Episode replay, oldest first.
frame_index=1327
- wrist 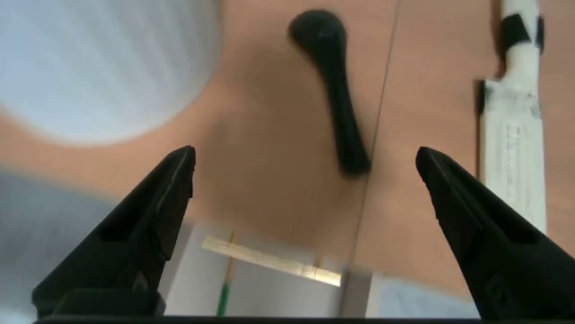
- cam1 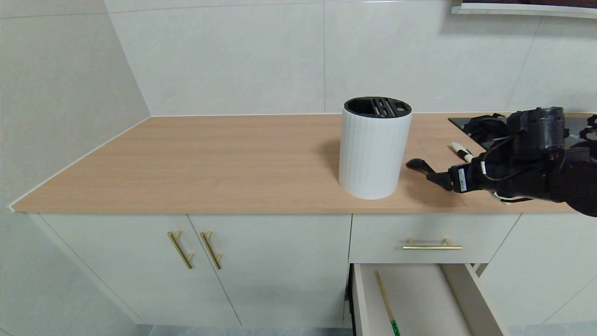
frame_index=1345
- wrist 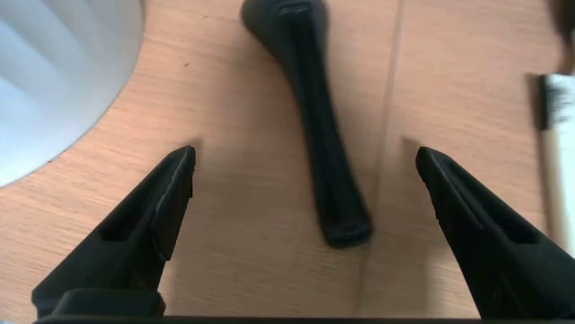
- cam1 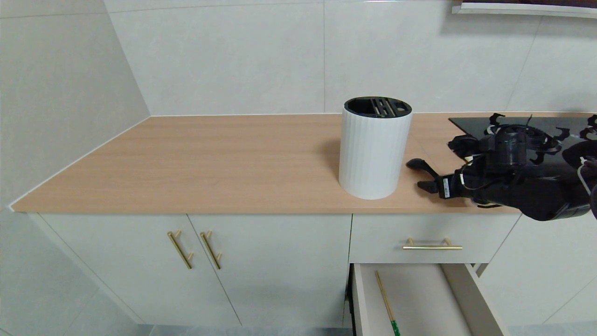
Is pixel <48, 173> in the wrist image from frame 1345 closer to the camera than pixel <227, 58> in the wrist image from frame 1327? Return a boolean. true
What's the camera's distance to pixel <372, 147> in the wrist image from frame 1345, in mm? 160
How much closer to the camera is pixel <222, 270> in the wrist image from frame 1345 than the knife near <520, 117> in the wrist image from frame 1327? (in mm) 118
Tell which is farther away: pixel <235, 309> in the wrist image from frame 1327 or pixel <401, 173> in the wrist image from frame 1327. pixel <235, 309> in the wrist image from frame 1327
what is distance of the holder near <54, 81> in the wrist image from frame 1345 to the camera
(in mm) 117
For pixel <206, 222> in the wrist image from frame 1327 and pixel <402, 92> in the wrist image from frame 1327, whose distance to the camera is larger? pixel <402, 92> in the wrist image from frame 1327
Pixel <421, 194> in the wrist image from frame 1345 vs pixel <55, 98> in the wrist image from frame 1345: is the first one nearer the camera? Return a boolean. false
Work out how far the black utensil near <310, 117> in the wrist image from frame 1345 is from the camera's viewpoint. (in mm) 149
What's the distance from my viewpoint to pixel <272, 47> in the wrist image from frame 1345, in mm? 159
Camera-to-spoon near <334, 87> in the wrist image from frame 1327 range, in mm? 232
